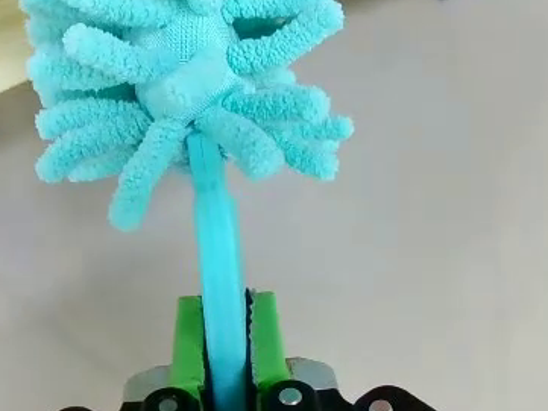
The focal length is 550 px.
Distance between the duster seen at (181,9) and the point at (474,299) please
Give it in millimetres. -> 369 millimeters
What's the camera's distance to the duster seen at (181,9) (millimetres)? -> 111 millimeters
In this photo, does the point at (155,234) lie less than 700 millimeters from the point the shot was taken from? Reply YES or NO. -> YES
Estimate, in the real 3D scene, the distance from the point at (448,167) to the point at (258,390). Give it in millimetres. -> 331 millimeters
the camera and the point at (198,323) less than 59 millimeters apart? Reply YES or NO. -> NO
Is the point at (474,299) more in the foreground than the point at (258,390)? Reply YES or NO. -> NO
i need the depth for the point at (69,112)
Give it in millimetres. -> 117 millimeters
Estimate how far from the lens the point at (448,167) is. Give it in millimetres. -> 403 millimeters
